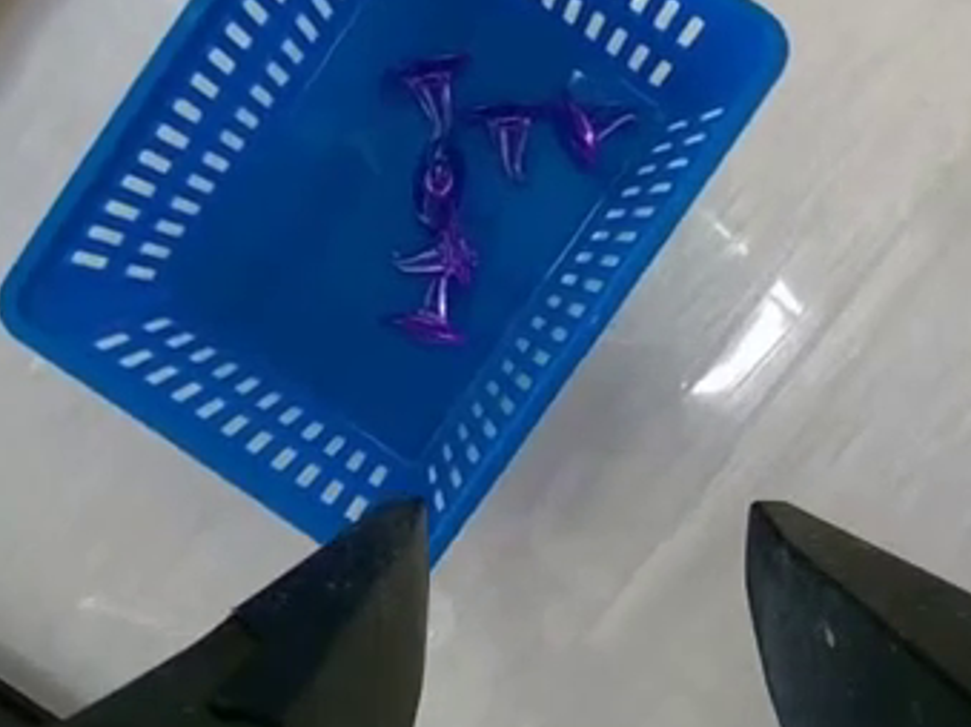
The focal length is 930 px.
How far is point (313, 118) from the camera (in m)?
0.25
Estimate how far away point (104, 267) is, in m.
0.22
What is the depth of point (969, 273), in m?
0.26
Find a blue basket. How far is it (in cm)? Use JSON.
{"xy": [201, 287], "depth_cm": 25.2}
